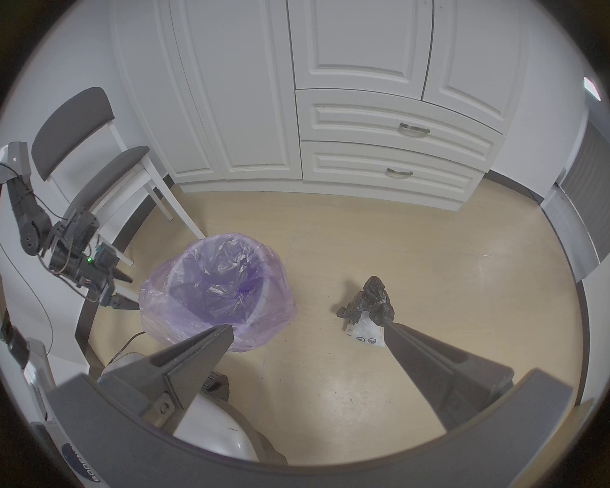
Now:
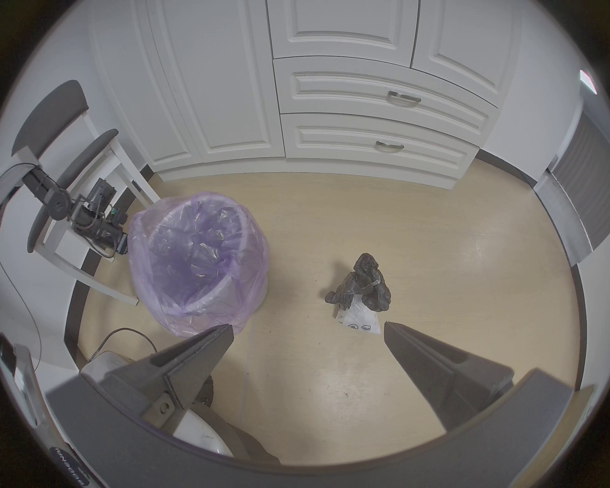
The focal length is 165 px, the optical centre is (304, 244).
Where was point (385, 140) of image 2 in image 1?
[395, 167]
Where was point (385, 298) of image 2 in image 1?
[389, 316]
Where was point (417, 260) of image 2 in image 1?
[421, 281]
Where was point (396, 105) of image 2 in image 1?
[406, 135]
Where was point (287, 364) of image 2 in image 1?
[299, 371]
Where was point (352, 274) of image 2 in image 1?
[362, 292]
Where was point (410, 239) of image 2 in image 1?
[415, 260]
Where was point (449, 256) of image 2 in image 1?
[452, 277]
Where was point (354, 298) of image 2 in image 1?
[362, 314]
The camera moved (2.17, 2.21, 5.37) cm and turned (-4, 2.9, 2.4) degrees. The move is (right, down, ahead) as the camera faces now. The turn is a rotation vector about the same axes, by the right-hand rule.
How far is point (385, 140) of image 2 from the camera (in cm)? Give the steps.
Match in image 1: (395, 167)
Lens distortion: too large to triangulate
Depth ≈ 50.3 cm
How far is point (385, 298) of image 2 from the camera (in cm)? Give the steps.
Match in image 1: (389, 316)
Lens distortion: too large to triangulate
Depth ≈ 27.5 cm
